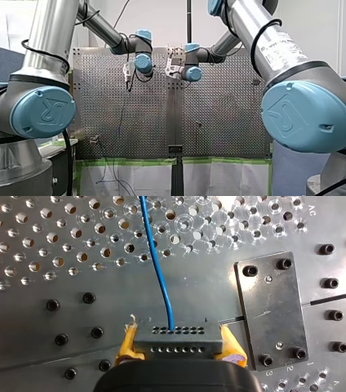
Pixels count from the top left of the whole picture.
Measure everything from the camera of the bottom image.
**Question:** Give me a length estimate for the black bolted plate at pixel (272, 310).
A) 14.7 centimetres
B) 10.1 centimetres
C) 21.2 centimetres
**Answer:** B)

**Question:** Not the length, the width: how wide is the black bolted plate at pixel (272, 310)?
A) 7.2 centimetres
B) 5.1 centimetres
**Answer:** B)

